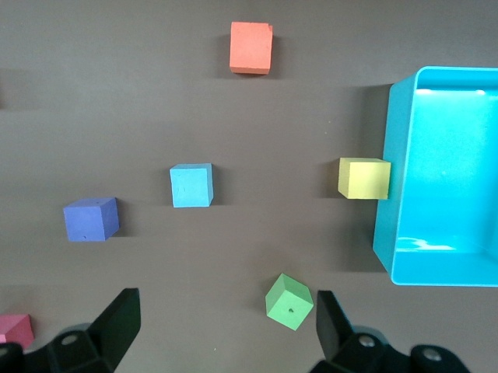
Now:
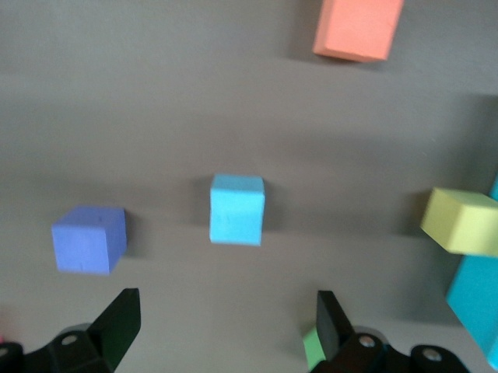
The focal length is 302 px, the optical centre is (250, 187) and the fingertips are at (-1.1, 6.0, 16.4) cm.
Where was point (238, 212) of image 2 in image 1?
[190, 183]
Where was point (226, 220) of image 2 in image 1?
[182, 190]
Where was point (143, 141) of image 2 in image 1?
[124, 144]
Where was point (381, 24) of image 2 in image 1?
[263, 48]
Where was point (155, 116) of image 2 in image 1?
[130, 127]
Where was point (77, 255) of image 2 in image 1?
[81, 227]
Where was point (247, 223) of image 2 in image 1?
[198, 190]
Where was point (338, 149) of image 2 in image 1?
[261, 136]
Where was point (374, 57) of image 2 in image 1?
[263, 69]
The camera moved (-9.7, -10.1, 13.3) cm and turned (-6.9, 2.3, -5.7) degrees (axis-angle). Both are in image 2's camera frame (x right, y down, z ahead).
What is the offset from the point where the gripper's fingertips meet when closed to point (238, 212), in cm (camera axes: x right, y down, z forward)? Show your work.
Match in image 1: (190, 183)
Lens distortion: small
Without the rotation = (190, 183) rotated by (6.9, -2.3, 5.7) degrees = (179, 140)
Parallax in y = 140 − 212 = -72 px
Pixels from centre = 140 − 187 = -47 px
Depth = (focal length × move down − pixels from centre × move ahead) / parallax = (302 × (-10.1) − (-47) × 13.3) / (-72) = (-3050.2 − (-625.1)) / (-72) = -2425.1 / (-72) = 33.7 cm
Right of the camera = (x − centre x) × depth / focal length = (238 − 250) × 33.7 / 302 = -1.3 cm
Down from the camera = (y − centre y) × depth / focal length = (212 − 187) × 33.7 / 302 = 2.8 cm
From the fingertips = (right, down, depth) − fingertips = (-1.3, 2.8, 33.7) − (-1.1, 6.0, 16.4) = (-0.2, -3.2, 17.3) cm
Is that point where the fingertips would close? no
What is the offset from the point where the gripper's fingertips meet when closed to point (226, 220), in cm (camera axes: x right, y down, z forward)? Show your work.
Match in image 1: (182, 190)
Lens distortion: small
Without the rotation = (182, 190) rotated by (6.9, -2.3, 5.7) degrees = (170, 146)
Parallax in y = 146 − 220 = -74 px
Pixels from centre = 146 − 187 = -41 px
Depth = (focal length × move down − pixels from centre × move ahead) / parallax = (302 × (-10.1) − (-41) × 13.3) / (-74) = (-3050.2 − (-545.3)) / (-74) = -2504.9 / (-74) = 33.9 cm
Right of the camera = (x − centre x) × depth / focal length = (226 − 250) × 33.9 / 302 = -2.7 cm
Down from the camera = (y − centre y) × depth / focal length = (220 − 187) × 33.9 / 302 = 3.7 cm
From the fingertips = (right, down, depth) − fingertips = (-2.7, 3.7, 33.9) − (-1.1, 6.0, 16.4) = (-1.6, -2.3, 17.5) cm
Is that point where the fingertips would close? no
